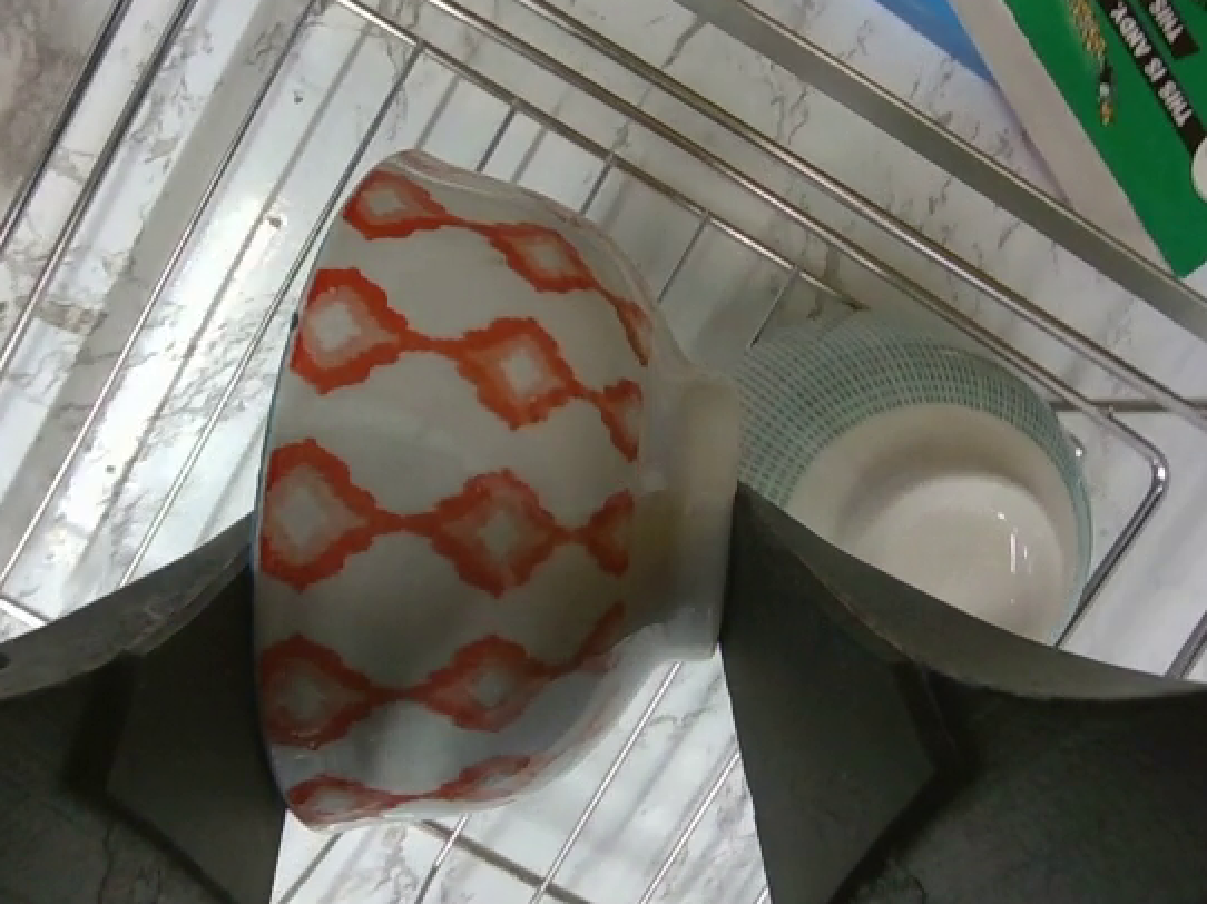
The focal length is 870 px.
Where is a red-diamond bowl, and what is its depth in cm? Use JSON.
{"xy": [464, 444], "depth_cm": 10.4}
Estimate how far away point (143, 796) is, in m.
0.075
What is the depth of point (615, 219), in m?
0.261
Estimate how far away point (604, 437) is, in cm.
11.2
